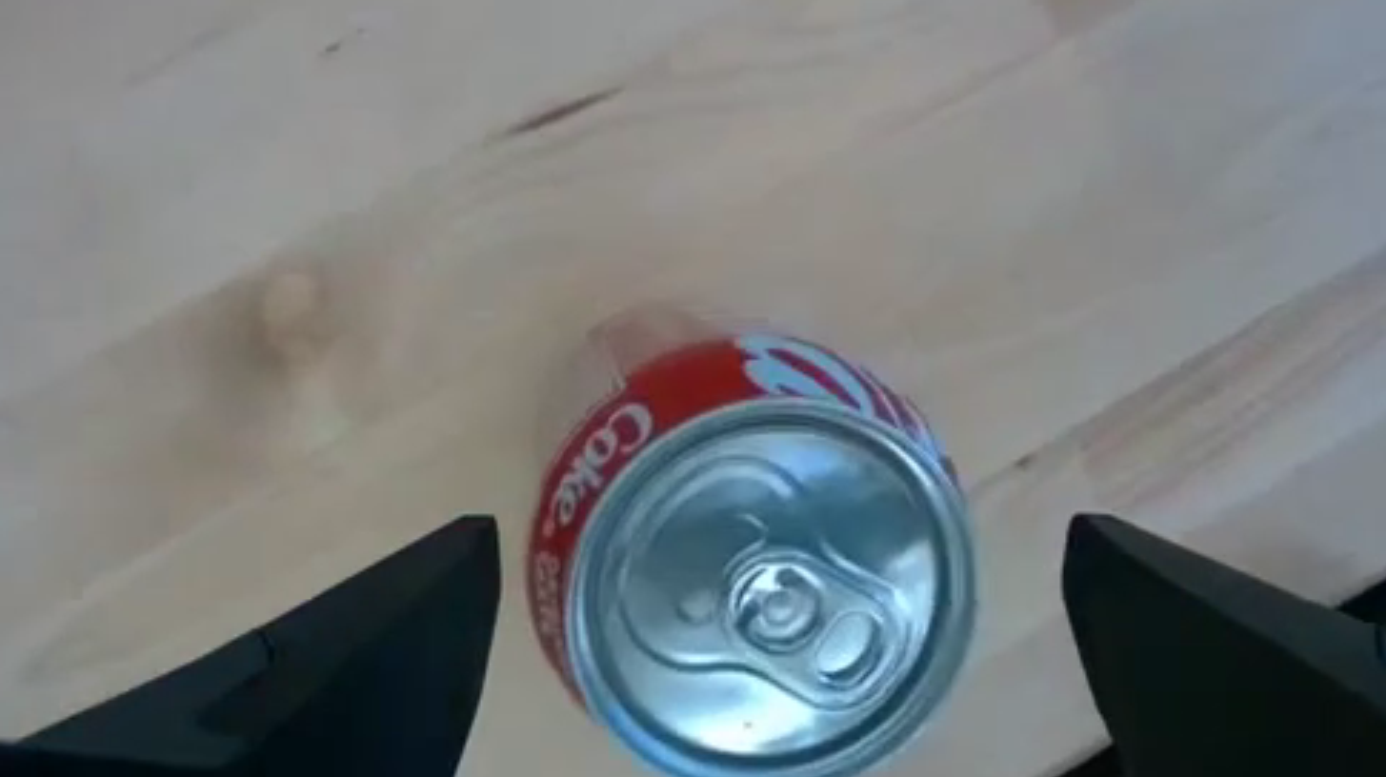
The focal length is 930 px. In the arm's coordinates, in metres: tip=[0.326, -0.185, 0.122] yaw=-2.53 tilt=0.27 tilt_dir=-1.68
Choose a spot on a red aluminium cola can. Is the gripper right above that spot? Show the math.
Red aluminium cola can: pixel (755, 598)
Where the gripper would land: (728, 504)
Error right in the picture: about 0.004 m
Error up in the picture: about -0.015 m
Picture right, in the arm's axes = (cos(yaw), sin(yaw)) = (cos(-2.53), sin(-2.53)) = (-0.819, -0.574)
Picture up, in the arm's axes = (-sin(yaw), cos(yaw)) = (0.574, -0.819)
Move = error right * picture right + error up * picture up = 0.004 * (-0.819, -0.574) + (-0.015) * (0.574, -0.819) = (-0.012, 0.010) m
Target = tip + move = (0.326, -0.185) + (-0.012, 0.010) = (0.314, -0.175) m
Length of the move = sqrt((-0.012)^2 + 0.010^2) = 0.016 m
Lined up (within 0.02 m)? 0.016 < 0.02, so yes
